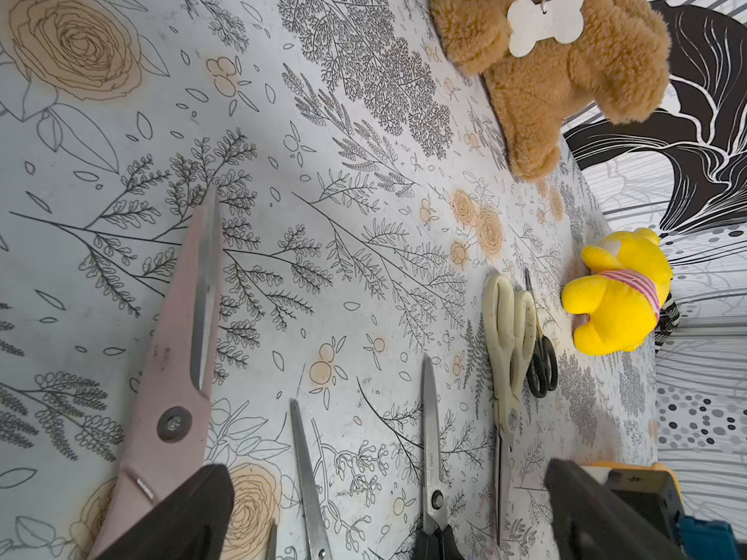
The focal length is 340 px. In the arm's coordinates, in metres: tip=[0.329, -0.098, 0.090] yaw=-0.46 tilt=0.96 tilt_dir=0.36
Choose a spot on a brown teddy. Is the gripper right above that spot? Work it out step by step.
Brown teddy: at (610, 67)
Going straight down, the gripper lands at: (256, 428)
Gap right in the picture ≈ 0.220 m
Gap up in the picture ≈ 0.233 m
Picture right, in the arm's axes = (cos(yaw), sin(yaw)) = (cos(-0.46), sin(-0.46)) = (0.896, -0.444)
Picture up, in the arm's axes = (-sin(yaw), cos(yaw)) = (0.444, 0.896)
Move = gap right * picture right + gap up * picture up = 0.220 * (0.896, -0.444) + 0.233 * (0.444, 0.896) = (0.301, 0.111) m
Goal = tip + move = (0.329, -0.098) + (0.301, 0.111) = (0.630, 0.013) m
Length of the move = sqrt(0.301^2 + 0.111^2) = 0.321 m
Lined up (within 0.02 m)? 0.321 >= 0.02, so no
